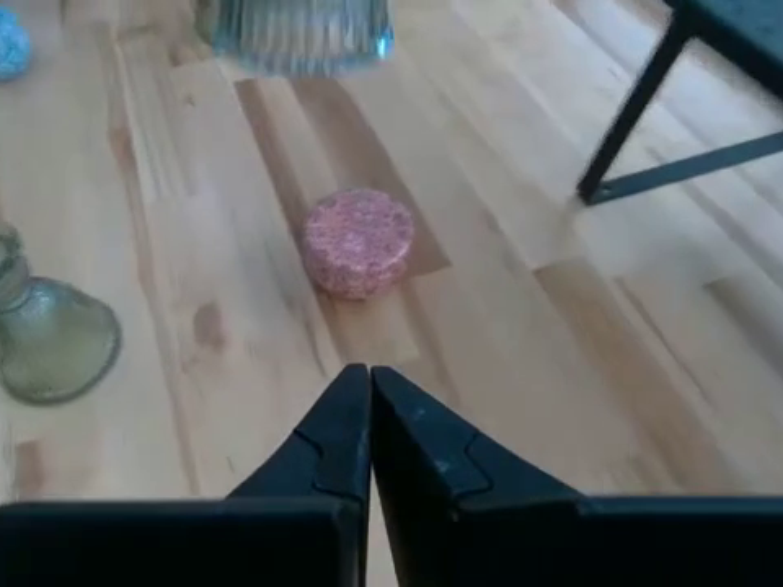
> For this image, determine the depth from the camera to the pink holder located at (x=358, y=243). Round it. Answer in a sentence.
Looking through the camera, the pink holder located at (x=358, y=243) is about 29 centimetres away.
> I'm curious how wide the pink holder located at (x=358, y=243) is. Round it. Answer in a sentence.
The pink holder located at (x=358, y=243) is roughly 6 centimetres across.
